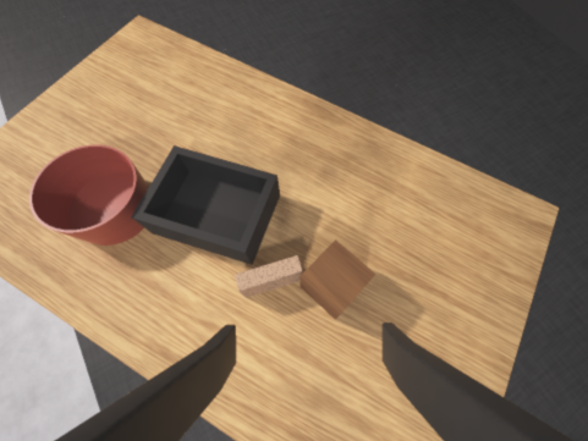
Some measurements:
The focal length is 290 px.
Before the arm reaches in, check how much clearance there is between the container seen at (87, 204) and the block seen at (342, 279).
16.9 cm
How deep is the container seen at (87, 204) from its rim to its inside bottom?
3.9 cm
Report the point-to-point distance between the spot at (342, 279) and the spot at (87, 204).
27.5 cm
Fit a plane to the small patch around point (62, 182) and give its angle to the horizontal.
84 deg
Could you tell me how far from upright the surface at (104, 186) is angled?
90 deg
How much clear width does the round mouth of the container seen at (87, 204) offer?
8.8 cm
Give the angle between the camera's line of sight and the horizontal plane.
65 deg
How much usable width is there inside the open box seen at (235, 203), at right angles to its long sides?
6.9 cm
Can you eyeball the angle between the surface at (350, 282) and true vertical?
90 deg
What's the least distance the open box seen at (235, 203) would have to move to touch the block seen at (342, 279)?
5.3 cm
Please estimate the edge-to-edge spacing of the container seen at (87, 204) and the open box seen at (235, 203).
0.5 cm
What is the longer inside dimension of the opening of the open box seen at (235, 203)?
9.5 cm
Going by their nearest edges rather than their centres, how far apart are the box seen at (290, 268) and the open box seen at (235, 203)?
1.4 cm
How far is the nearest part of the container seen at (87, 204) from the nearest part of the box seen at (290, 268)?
11.6 cm
